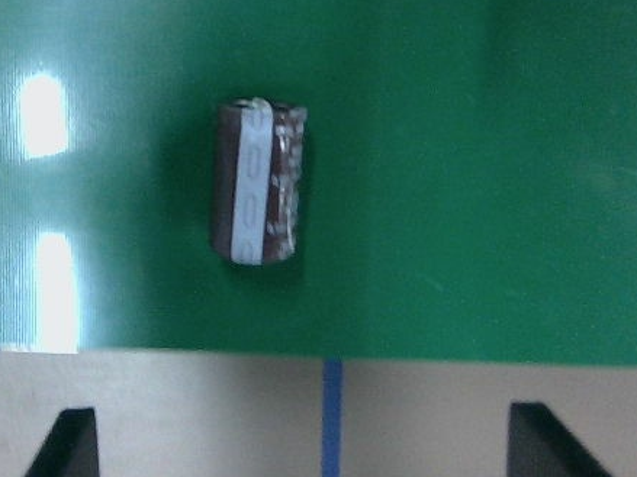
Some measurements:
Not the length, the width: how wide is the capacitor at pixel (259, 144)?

2.9 centimeters.

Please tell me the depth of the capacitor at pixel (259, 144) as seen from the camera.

22.8 centimeters.

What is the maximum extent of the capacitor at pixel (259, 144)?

5.9 centimeters.

